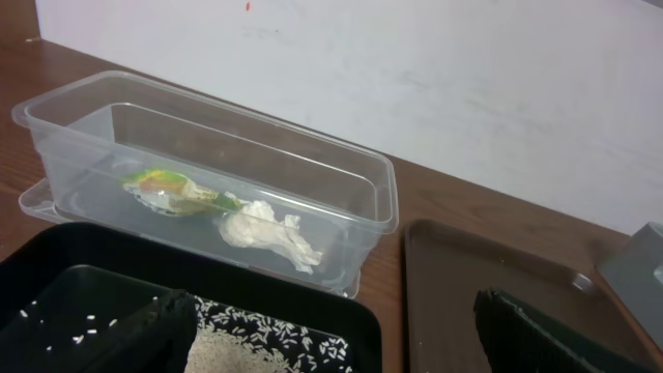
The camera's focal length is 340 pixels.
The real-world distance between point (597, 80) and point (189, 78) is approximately 69.1 centimetres.
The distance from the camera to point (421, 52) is 54.5 centimetres.
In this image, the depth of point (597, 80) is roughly 54.5 centimetres.
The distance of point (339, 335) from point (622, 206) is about 67.7 centimetres.
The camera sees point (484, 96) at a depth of 57.2 centimetres.
